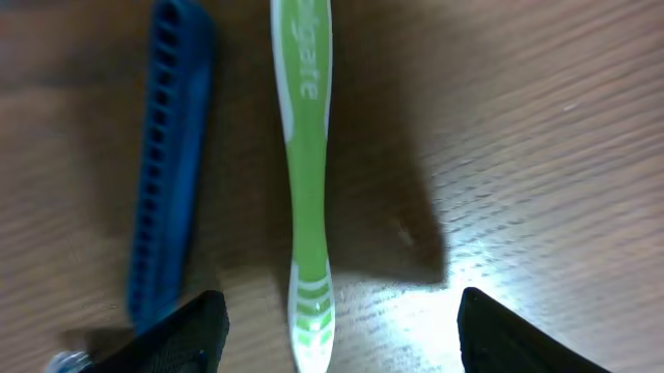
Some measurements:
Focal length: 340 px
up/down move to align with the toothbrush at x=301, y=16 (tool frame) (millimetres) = 74 up
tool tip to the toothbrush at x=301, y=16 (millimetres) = 74
